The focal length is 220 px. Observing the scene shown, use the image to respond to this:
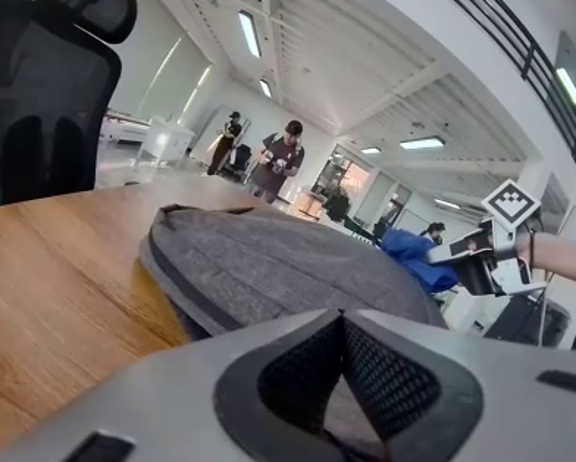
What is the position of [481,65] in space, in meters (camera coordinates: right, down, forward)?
(1.531, -1.344, 1.065)

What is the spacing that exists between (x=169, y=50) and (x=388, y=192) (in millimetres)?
5350

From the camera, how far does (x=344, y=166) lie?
443.0cm

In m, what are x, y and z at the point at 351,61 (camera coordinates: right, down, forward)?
(0.756, -2.235, 2.324)

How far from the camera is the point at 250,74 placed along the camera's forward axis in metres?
4.280

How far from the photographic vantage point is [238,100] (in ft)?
14.590

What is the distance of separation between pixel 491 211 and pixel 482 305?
8.599 feet

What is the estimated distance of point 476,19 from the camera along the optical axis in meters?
1.012

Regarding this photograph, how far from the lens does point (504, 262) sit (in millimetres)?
210

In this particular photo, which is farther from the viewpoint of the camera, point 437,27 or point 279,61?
point 279,61

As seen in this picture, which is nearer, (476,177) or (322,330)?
(322,330)

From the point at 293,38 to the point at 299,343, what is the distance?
3.724 metres

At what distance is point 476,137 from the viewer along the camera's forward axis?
212.6cm

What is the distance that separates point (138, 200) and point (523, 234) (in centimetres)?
67.5

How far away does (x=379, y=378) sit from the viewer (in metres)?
0.076

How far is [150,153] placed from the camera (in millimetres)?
3727

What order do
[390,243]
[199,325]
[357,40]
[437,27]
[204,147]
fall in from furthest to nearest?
[204,147], [357,40], [437,27], [390,243], [199,325]

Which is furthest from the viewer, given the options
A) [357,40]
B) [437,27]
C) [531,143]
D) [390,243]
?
[357,40]

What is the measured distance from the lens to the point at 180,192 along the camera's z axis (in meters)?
0.603

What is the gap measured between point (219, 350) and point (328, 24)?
2.992 metres

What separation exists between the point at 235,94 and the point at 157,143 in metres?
1.986

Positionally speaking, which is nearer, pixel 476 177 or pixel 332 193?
pixel 476 177

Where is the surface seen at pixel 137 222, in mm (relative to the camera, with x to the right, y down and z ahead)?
(-263, -8, 369)
